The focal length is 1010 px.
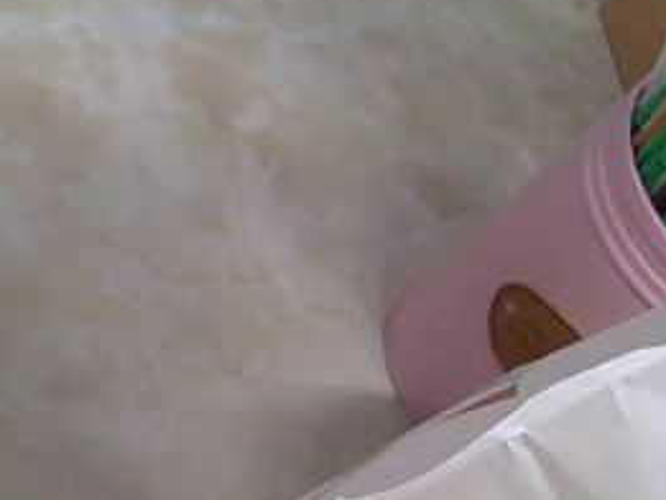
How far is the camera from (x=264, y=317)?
1.411 ft

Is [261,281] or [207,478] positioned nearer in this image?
[207,478]

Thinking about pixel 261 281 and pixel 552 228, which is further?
pixel 261 281

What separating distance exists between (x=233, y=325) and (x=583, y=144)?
156 millimetres

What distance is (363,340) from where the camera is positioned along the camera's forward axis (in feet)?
1.469

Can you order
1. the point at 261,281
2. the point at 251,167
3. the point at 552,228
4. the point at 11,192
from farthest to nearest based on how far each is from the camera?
the point at 251,167 → the point at 261,281 → the point at 11,192 → the point at 552,228

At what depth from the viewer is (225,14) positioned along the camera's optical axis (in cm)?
51.2

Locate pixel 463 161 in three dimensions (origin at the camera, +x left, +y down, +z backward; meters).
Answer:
(-0.065, -0.044, -0.535)

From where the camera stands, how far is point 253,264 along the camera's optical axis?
442 millimetres

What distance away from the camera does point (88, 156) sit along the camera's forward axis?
43.1cm

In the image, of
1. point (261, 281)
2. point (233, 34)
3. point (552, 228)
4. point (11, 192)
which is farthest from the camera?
point (233, 34)

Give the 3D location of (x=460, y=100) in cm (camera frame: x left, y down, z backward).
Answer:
(-6.6, -7.8, -55.8)

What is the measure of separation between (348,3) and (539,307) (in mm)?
251

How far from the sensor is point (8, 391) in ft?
1.185

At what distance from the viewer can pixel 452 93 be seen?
558 mm

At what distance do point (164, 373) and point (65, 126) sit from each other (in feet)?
0.393

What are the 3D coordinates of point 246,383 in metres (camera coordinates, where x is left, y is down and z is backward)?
(0.036, 0.055, -0.409)

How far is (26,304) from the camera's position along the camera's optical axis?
15.07 inches

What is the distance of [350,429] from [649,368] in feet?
0.971

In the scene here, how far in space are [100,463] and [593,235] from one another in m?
0.191

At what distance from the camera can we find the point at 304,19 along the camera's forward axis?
0.535 meters

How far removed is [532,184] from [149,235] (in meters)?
0.156
